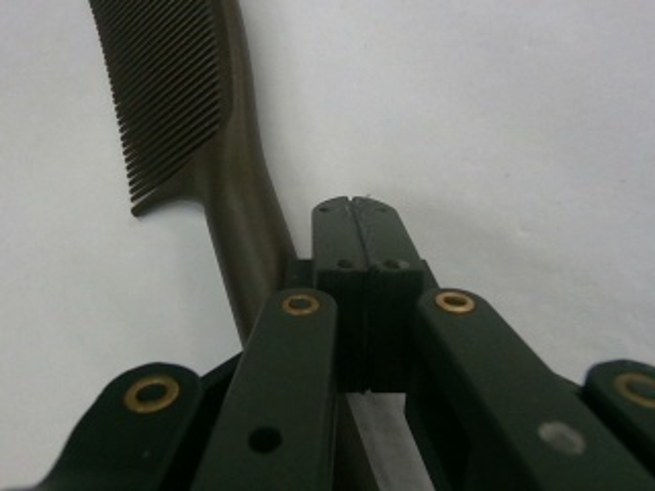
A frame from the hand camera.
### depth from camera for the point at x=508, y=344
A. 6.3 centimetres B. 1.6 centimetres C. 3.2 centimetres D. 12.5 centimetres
A

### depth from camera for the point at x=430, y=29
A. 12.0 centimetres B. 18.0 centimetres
A

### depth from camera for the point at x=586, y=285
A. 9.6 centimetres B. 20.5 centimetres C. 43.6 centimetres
A

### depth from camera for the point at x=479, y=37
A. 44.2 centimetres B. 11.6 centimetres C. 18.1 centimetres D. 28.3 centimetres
B

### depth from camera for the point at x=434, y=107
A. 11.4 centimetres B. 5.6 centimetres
A

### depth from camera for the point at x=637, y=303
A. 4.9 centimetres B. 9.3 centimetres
B

